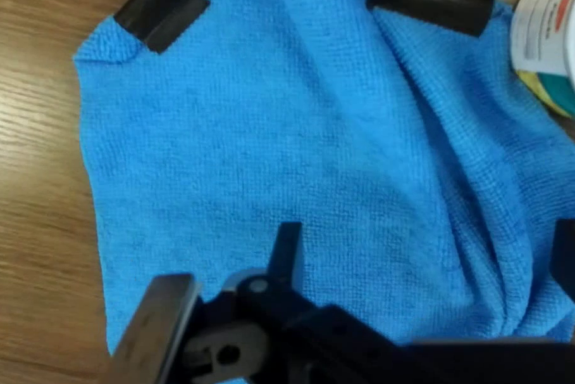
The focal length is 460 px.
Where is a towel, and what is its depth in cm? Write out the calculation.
Location: (331, 116)
Opposite edges: (83, 154), (573, 144)
Size in pixels = √((573 − 83)² + (154 − 144)²) = 490 px
Actual size ≈ 22.1 cm
Depth = focal length × actual size / size in pixels = 460 × 22.1 / 490 = 20.7 cm
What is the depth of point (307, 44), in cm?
19.8
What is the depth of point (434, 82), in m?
0.20
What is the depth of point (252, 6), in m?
0.20
